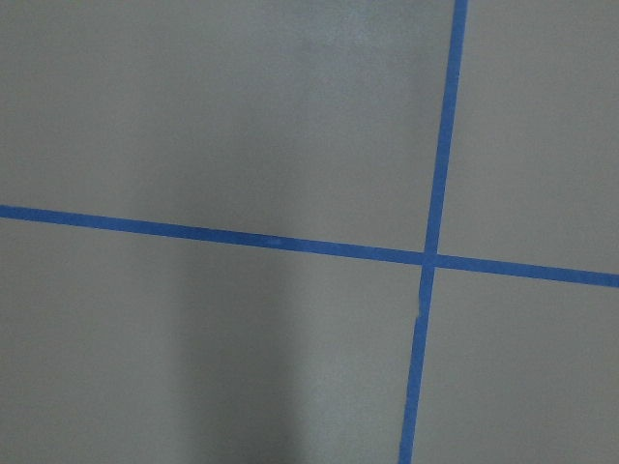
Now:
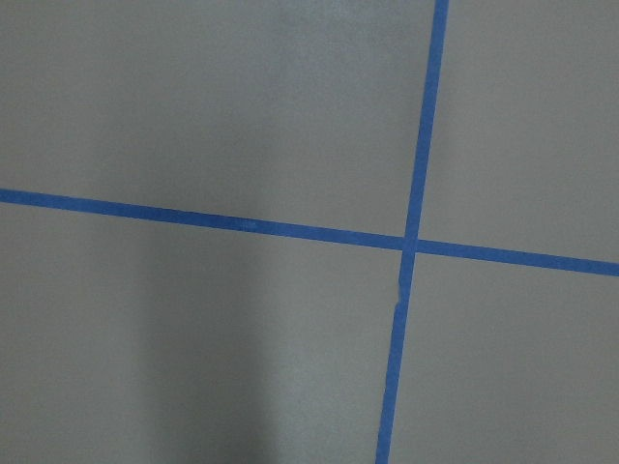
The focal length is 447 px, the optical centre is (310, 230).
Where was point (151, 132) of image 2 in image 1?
[182, 156]
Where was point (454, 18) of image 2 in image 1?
[470, 42]
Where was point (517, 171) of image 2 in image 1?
[534, 188]
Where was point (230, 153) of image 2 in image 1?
[256, 174]
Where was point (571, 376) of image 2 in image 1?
[590, 388]
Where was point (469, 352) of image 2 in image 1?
[489, 364]
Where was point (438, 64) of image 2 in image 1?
[455, 85]
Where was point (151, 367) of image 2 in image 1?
[183, 377]
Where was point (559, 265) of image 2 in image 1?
[577, 279]
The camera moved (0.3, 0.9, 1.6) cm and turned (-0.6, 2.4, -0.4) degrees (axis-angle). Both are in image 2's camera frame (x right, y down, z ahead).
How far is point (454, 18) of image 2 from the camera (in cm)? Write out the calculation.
Same point in image 1: (470, 42)
Lens distortion: small
Corrected for the turn = (470, 42) rotated by (0.6, -2.4, 0.4) degrees = (451, 40)
Shift in y = 40 - 18 = 22 px
Pixels from centre = 40 - 230 = -190 px
Depth = (focal length × move down - pixels from centre × move ahead) / shift = (447 × 0.9 - (-190) × 1.6) / 22 = (402.3 - (-304)) / 22 = 706.3 / 22 = 32.1 cm
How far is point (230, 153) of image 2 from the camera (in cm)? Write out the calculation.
Same point in image 1: (256, 174)
Lens distortion: small
Corrected for the turn = (256, 174) rotated by (0.6, -2.4, 0.4) degrees = (237, 168)
Shift in y = 168 - 153 = 15 px
Pixels from centre = 168 - 230 = -62 px
Depth = (focal length × move down - pixels from centre × move ahead) / shift = (447 × 0.9 - (-62) × 1.6) / 15 = (402.3 - (-99.2)) / 15 = 501.5 / 15 = 33.4 cm
